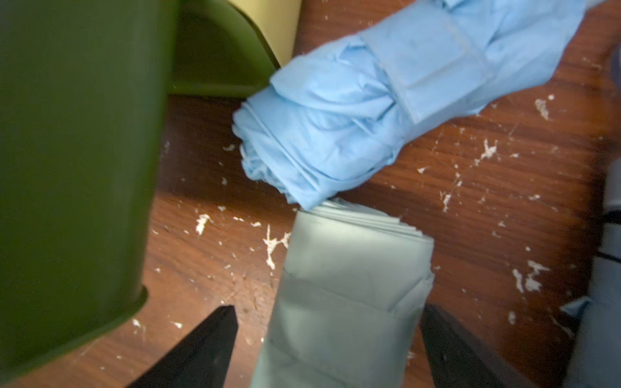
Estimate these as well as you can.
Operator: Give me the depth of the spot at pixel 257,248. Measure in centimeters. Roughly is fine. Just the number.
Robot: 15
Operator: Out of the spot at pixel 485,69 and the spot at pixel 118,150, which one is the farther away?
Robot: spot at pixel 485,69
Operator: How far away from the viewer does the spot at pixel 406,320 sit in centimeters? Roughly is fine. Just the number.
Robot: 9
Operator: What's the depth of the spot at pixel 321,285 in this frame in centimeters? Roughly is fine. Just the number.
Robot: 10
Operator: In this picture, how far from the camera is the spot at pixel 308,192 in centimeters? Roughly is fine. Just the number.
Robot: 10
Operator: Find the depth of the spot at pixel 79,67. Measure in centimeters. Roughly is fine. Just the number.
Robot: 5
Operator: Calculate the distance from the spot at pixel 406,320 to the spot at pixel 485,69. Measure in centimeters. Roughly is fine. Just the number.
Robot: 10
